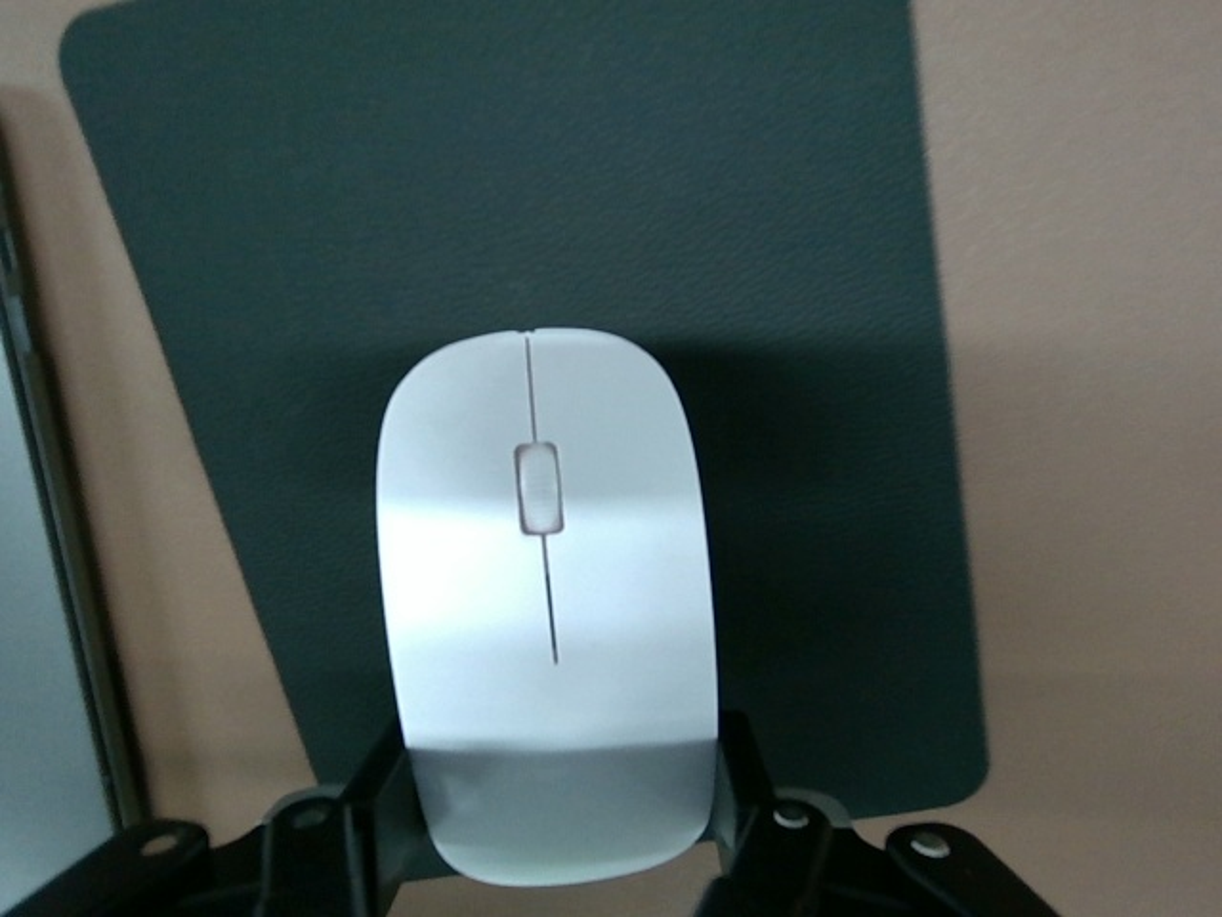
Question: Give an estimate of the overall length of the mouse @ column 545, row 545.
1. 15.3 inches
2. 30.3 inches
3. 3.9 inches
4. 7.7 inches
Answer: 3

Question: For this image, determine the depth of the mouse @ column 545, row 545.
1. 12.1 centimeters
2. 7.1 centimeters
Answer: 1

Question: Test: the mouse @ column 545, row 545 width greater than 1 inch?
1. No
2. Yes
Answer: 2

